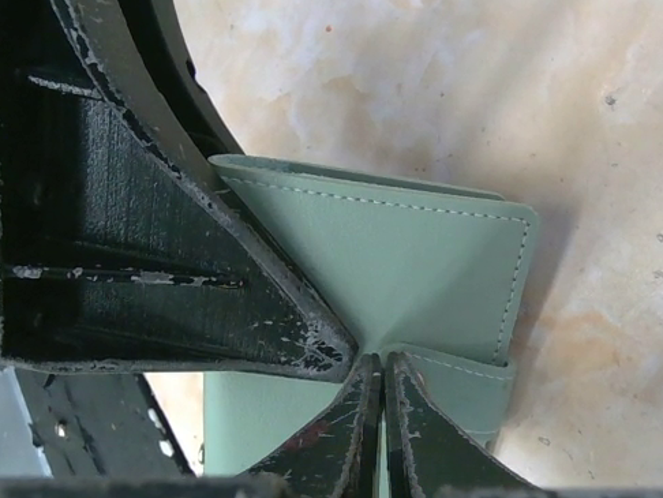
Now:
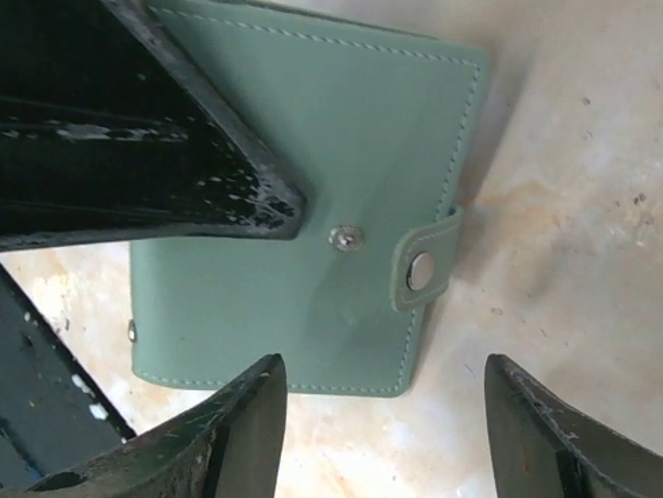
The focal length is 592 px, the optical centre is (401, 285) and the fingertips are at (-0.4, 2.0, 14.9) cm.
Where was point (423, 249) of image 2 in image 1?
[478, 389]
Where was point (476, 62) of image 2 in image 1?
[527, 219]
